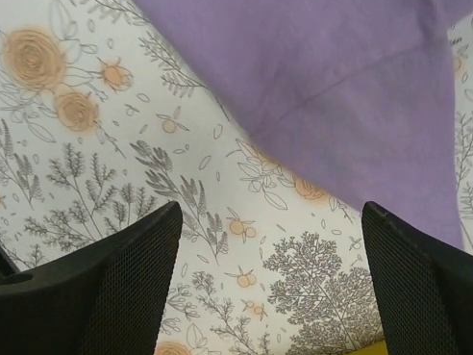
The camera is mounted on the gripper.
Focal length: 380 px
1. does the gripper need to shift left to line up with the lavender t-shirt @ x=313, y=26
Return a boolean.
False
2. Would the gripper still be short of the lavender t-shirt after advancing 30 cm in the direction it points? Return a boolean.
False
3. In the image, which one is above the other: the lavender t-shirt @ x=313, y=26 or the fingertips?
The lavender t-shirt @ x=313, y=26
